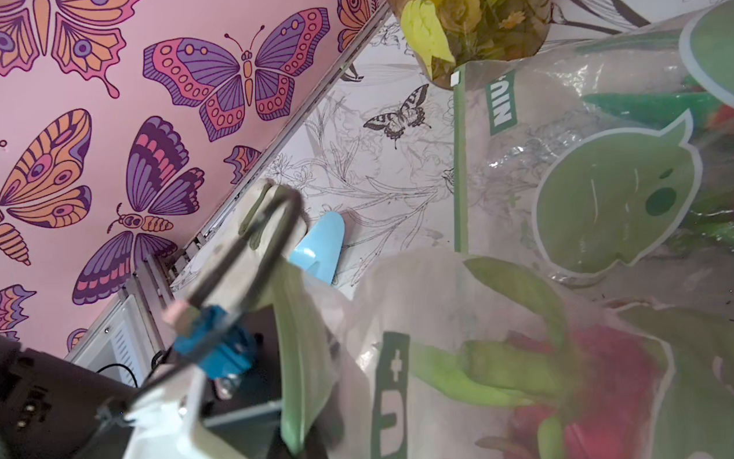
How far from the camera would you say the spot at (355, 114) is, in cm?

~55.1 cm.

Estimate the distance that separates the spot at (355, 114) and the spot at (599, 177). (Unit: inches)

~12.5 in.

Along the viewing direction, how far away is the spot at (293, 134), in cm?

~59.3 cm.

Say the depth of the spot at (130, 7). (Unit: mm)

~433 mm.

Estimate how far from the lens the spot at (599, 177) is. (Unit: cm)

~32.1 cm.

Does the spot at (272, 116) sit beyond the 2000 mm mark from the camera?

Nope.

